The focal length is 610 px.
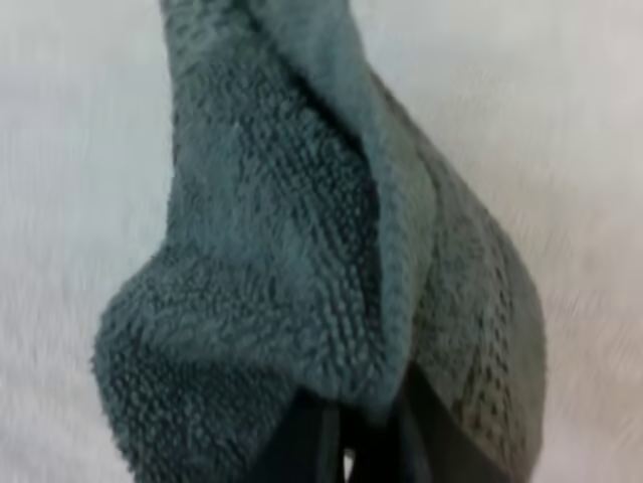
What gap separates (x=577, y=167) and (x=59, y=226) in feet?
1.17

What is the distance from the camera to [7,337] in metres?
0.43

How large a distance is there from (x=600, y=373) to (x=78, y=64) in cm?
42.0

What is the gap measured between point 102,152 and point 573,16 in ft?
1.12

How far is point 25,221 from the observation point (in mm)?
443

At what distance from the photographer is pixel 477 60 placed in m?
0.42

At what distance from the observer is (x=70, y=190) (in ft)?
1.45

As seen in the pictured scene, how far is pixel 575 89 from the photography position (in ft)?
1.35

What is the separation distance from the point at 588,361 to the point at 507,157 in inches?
5.49

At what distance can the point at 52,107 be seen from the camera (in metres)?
0.46

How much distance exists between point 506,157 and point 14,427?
0.38 m

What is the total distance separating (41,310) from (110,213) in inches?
3.21

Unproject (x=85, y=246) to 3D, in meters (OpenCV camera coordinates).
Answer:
(-0.171, -0.003, 0.434)

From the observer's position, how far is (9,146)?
0.46 m

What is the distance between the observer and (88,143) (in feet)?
1.47

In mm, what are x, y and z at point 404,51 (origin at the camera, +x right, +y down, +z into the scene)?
(53, -140, 431)

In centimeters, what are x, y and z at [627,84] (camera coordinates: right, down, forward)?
(19.8, -11.0, 40.8)

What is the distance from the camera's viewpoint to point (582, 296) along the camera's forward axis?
1.268ft
